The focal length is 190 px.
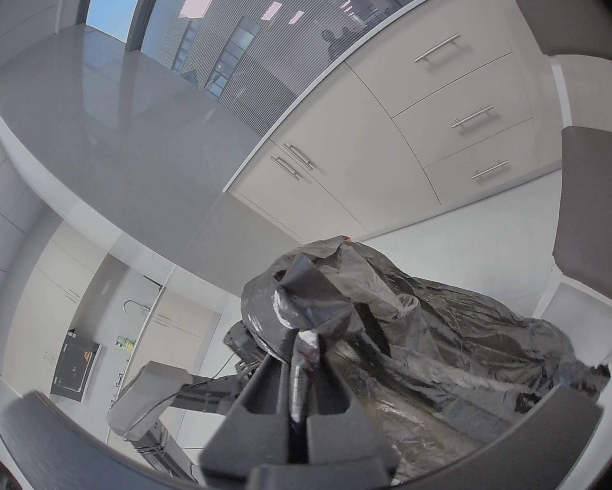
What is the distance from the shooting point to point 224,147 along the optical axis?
984 millimetres

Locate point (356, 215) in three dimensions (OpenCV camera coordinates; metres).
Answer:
(0.240, -0.138, 0.893)

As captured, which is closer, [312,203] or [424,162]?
[424,162]

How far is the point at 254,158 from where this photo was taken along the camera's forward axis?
73.5 cm

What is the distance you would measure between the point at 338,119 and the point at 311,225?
57.6 cm

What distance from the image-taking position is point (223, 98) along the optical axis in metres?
1.00

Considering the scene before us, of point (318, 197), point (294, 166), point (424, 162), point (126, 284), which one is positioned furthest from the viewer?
point (126, 284)

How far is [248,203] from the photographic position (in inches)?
38.74

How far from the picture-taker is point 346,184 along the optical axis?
0.76 m

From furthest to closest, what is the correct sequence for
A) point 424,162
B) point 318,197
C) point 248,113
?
point 248,113
point 318,197
point 424,162

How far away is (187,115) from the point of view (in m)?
0.85

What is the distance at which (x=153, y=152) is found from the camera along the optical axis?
69.1 cm

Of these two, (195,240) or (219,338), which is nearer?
(195,240)

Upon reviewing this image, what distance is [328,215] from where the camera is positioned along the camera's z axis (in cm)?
93.7

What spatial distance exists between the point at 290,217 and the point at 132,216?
2.475ft

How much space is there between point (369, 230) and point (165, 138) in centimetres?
116.3

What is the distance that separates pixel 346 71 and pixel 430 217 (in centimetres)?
74.7

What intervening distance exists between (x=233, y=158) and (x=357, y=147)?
0.75m

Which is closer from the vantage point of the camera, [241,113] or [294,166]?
[294,166]

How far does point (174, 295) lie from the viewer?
6.051ft

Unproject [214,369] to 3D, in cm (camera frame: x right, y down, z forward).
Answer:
(-91.7, 128.6, 160.7)

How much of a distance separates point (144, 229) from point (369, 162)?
3.021 feet

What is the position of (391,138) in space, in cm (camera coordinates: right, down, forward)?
(28.7, -34.6, 55.1)
